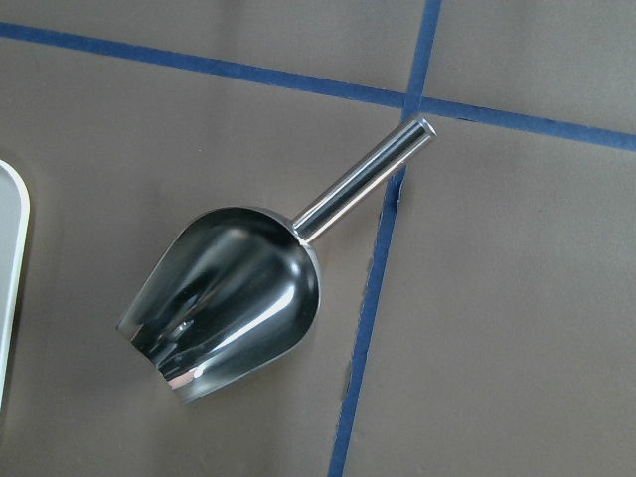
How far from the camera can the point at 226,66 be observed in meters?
0.305

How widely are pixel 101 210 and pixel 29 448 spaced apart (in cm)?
18.3

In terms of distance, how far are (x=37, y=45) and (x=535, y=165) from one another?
343 millimetres

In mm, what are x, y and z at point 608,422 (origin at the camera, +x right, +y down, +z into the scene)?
(193, 124, 306)

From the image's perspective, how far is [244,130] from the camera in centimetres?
30.7

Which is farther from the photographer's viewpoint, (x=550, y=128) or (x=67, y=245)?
(x=67, y=245)

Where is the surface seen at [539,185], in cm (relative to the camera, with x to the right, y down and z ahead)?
(14.3, -3.3, 29.8)

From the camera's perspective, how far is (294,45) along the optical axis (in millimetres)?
302

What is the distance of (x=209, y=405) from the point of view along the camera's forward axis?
1.056ft

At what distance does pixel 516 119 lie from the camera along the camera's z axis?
11.65 inches

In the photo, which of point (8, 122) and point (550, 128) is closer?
point (550, 128)

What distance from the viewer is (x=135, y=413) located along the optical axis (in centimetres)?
32.5

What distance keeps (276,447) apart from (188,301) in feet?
0.400

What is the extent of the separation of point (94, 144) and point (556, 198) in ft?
1.018

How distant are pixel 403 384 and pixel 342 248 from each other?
0.101 m

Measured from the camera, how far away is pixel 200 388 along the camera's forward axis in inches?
11.99

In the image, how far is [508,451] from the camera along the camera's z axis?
311 millimetres

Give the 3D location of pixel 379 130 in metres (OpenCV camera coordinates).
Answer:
(0.039, -0.070, 0.302)

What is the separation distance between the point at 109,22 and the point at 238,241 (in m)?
0.177

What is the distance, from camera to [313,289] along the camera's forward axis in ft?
0.904
